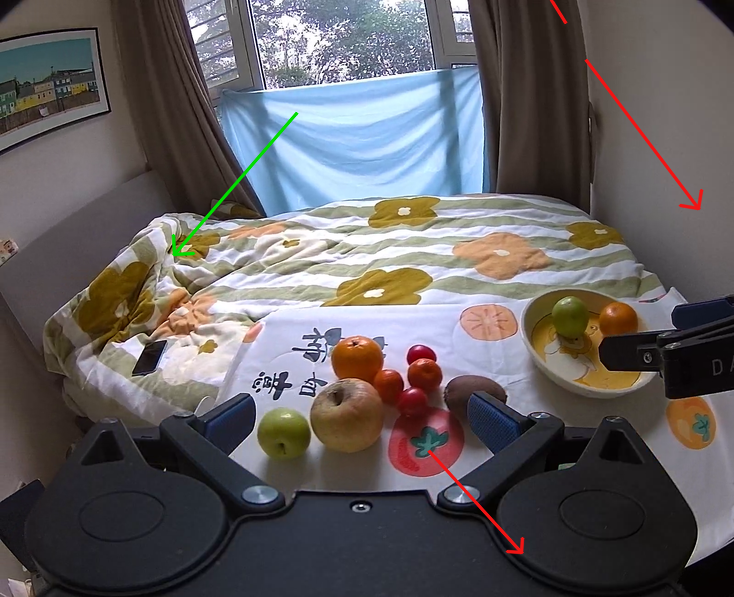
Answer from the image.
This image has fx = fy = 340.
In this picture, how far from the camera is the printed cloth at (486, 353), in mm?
411 mm
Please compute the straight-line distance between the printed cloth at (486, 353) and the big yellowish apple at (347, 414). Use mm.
209 mm
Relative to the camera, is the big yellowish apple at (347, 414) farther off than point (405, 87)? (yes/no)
no
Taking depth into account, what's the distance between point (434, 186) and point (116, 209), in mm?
1527 mm
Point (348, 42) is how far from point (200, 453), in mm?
1790 mm
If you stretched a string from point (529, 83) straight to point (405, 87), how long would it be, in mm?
580 mm
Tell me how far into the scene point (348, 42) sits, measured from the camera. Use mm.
1245 mm
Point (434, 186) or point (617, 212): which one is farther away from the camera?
point (434, 186)
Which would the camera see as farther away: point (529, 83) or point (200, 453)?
point (529, 83)
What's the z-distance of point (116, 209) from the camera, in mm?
1158 mm
